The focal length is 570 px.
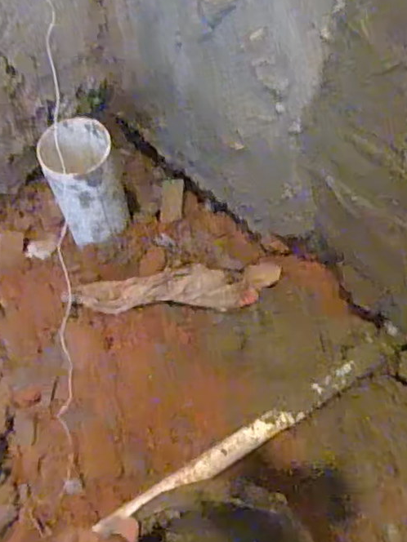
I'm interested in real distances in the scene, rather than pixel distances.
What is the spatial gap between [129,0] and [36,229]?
1.201ft

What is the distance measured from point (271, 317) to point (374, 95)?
35.5 centimetres

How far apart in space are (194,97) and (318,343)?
349 mm

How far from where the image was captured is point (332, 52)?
50.5 centimetres

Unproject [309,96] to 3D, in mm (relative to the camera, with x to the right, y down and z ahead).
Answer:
(104, -172, 558)

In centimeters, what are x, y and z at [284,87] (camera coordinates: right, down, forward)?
(8.3, -18.8, 57.7)

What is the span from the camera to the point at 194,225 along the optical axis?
842 mm

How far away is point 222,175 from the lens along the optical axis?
78.4cm

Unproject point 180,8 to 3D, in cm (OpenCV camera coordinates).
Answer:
(-2.6, -29.8, 63.3)

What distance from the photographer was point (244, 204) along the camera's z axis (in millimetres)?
789

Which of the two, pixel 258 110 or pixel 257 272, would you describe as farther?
pixel 257 272

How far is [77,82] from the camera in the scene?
32.35 inches

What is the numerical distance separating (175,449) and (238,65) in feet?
1.458

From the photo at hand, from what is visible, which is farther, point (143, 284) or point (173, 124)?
point (173, 124)

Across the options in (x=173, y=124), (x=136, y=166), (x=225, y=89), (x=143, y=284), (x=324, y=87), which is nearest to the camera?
(x=324, y=87)

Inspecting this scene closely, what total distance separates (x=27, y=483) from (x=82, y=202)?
1.126 feet

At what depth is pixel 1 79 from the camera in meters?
0.731

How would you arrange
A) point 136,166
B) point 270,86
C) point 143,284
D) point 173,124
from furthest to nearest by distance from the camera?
point 136,166 → point 173,124 → point 143,284 → point 270,86

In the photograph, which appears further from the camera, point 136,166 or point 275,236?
point 136,166

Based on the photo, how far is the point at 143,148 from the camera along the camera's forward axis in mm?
910

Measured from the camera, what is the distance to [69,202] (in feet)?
2.354

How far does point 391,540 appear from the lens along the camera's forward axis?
63.9cm

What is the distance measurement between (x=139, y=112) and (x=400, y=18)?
0.485 meters
